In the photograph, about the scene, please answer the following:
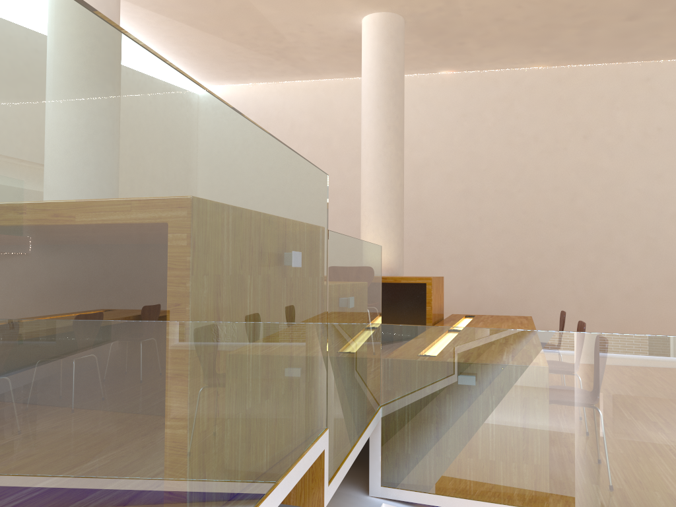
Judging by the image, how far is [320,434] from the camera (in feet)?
5.53

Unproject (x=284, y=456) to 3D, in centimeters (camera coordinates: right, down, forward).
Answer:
(-12, 47, 135)

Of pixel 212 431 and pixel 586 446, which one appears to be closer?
pixel 212 431

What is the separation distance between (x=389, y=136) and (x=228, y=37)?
2.22 meters

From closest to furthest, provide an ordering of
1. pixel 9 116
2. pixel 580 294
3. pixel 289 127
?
pixel 9 116 → pixel 580 294 → pixel 289 127

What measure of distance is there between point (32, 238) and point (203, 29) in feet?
20.3

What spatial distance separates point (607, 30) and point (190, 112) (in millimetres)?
6125

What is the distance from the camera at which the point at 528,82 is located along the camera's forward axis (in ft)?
22.8

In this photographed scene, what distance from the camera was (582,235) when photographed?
6.71 meters

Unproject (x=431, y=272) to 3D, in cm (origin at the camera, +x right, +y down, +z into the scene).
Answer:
(115, 24, 720)

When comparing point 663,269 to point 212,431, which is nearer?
point 212,431

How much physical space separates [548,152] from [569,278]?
58.6 inches

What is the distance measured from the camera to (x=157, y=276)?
2.61ft

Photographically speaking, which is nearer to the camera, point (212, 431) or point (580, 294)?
point (212, 431)

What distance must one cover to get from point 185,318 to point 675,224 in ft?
22.4

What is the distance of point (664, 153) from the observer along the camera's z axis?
6.49 meters

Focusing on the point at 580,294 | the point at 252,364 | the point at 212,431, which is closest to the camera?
the point at 212,431

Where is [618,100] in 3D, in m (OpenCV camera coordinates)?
(3.18, -1.74, 6.64)

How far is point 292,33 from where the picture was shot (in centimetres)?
627

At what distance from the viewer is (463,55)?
6.66m

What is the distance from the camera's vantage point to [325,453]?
1.72 meters

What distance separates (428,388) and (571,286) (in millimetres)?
4611

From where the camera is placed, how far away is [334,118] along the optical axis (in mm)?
7632
